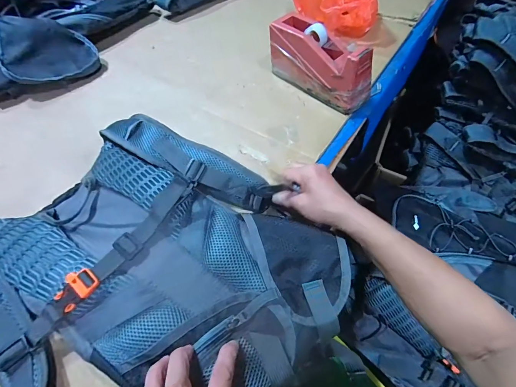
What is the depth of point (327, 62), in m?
0.487
